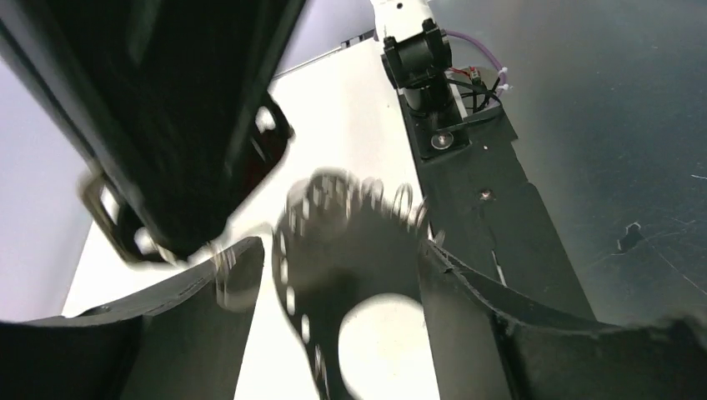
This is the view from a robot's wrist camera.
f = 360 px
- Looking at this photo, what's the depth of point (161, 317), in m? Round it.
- 0.07 m, roughly.
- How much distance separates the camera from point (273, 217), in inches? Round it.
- I'd say 23 in.
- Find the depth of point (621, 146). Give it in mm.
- About 413 mm from the camera.
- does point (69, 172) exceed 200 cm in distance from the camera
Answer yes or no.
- no
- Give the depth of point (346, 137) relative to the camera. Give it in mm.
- The depth is 597 mm.
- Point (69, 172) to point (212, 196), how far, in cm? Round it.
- roughly 96 cm
